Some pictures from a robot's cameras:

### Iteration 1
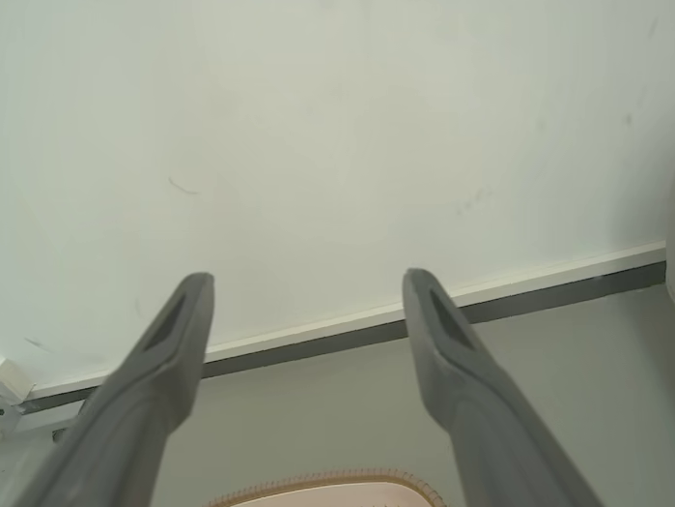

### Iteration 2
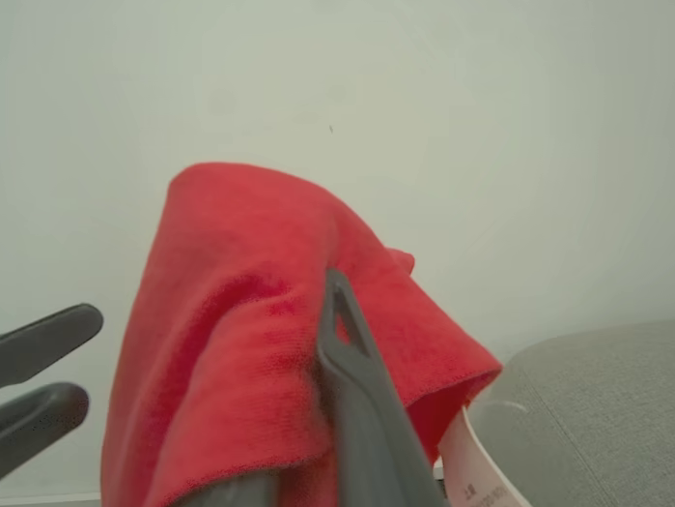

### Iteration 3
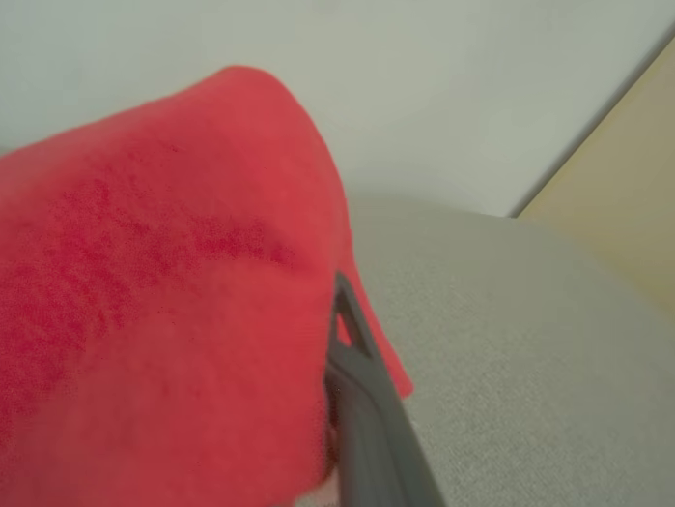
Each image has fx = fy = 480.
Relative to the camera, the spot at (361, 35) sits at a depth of 47.2 cm.
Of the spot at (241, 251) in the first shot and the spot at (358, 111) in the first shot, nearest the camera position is the spot at (358, 111) in the first shot.
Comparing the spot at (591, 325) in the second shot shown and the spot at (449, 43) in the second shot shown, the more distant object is the spot at (591, 325) in the second shot shown.
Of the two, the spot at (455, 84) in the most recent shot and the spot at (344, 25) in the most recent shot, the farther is the spot at (455, 84) in the most recent shot.
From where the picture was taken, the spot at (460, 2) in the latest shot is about 49.5 cm away.
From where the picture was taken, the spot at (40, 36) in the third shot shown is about 34.6 cm away.
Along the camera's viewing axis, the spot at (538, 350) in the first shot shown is 63.1 cm out.
